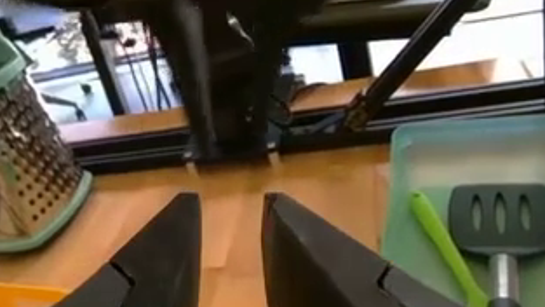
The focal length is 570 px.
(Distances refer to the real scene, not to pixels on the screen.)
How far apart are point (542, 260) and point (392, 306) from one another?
0.47 meters

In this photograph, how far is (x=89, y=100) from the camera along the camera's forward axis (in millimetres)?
3262

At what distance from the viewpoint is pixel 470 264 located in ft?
1.62

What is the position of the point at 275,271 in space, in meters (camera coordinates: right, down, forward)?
(0.000, 0.019, 0.095)

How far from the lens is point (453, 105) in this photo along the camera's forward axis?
27.66 inches

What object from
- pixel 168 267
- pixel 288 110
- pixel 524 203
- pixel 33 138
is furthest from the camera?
pixel 288 110

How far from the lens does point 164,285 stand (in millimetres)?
68

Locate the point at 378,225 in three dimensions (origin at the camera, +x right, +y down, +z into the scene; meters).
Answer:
(0.097, 0.068, 0.566)

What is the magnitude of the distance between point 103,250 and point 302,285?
0.57 meters

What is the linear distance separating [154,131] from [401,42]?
1.308 feet

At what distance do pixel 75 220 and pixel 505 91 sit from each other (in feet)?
1.73

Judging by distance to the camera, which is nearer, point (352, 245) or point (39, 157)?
point (352, 245)

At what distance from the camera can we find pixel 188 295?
0.250 ft

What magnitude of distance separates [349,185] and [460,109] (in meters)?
0.18

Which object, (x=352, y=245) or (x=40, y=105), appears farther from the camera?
(x=40, y=105)

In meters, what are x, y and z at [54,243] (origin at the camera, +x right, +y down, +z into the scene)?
(-0.258, 0.107, 0.642)

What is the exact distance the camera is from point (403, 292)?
0.238 feet

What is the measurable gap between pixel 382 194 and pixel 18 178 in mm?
396

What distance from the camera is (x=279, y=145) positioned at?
0.70 metres

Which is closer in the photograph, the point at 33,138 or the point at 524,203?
the point at 524,203

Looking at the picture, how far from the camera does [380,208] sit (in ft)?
1.92

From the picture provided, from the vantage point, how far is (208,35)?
0.24 m

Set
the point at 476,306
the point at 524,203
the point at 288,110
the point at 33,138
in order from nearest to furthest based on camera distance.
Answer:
the point at 476,306, the point at 524,203, the point at 33,138, the point at 288,110
